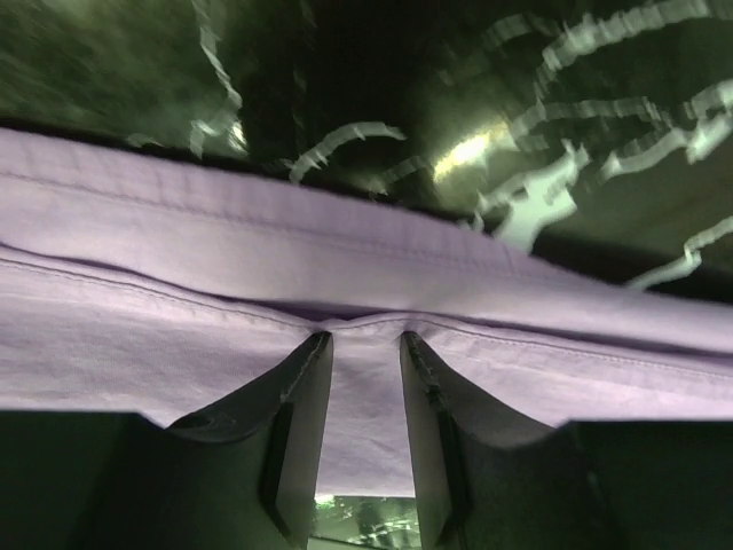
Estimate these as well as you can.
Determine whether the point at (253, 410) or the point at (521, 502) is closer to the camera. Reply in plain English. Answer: Comparing the point at (253, 410) and the point at (521, 502), the smaller distance from the camera belongs to the point at (521, 502).
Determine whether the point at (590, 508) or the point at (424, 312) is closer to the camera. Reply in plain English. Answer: Comparing the point at (590, 508) and the point at (424, 312), the smaller distance from the camera belongs to the point at (590, 508).
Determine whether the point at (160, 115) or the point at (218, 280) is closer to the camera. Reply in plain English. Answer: Comparing the point at (160, 115) and the point at (218, 280), the smaller distance from the camera belongs to the point at (160, 115).
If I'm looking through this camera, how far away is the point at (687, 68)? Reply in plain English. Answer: Relative to the camera, the point at (687, 68) sits at a depth of 8.6 centimeters.
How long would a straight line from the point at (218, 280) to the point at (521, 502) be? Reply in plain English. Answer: distance from the point at (218, 280) to the point at (521, 502) is roughly 10.1 centimeters
